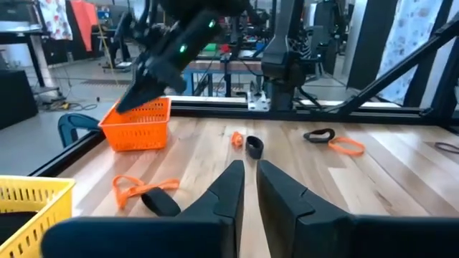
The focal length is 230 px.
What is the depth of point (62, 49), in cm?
457.6
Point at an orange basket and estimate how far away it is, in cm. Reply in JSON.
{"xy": [134, 129], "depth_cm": 39.2}
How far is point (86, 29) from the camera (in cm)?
477.0
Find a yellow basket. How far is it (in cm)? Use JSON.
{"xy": [40, 194], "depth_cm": 24.0}
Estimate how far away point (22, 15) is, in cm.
342.1
